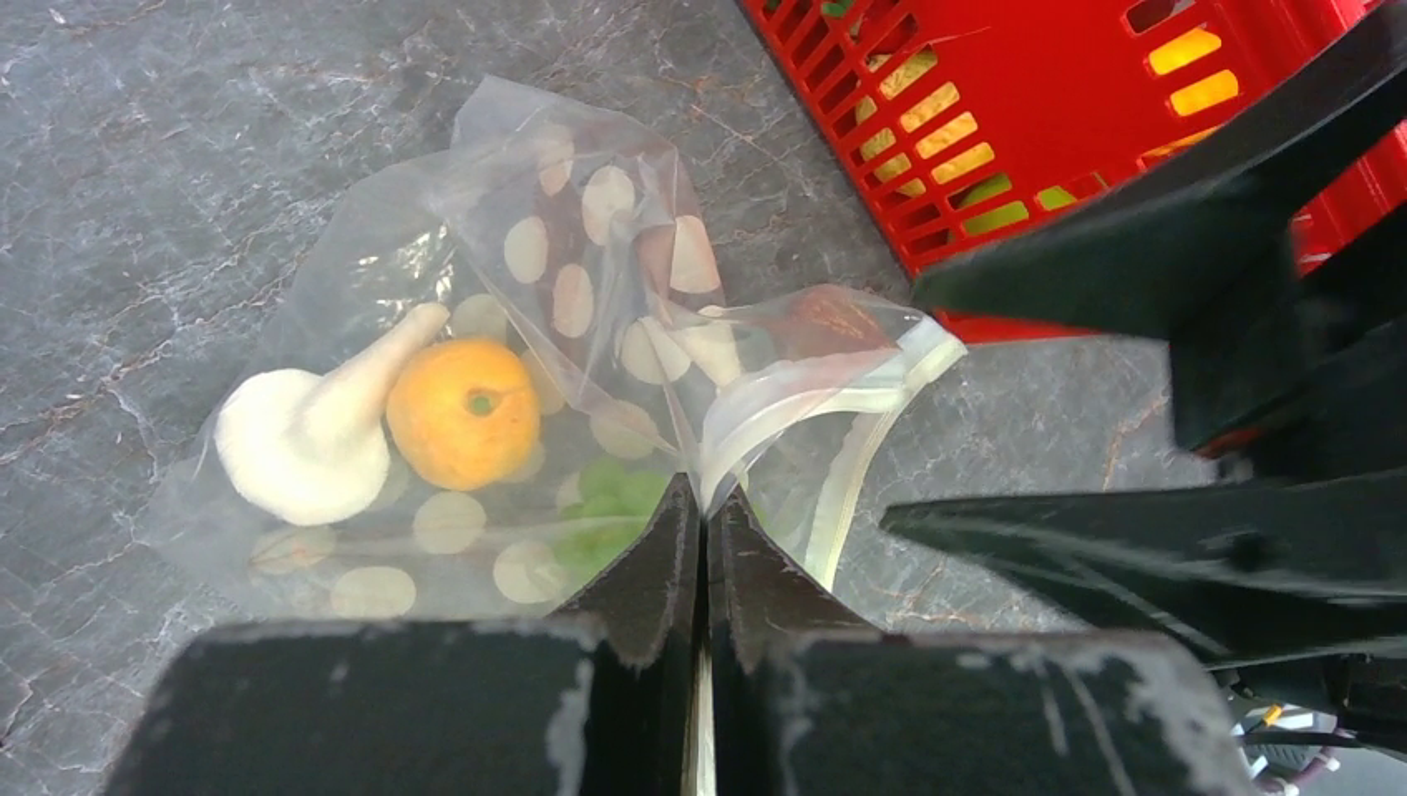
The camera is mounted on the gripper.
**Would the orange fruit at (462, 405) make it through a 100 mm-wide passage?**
Yes.

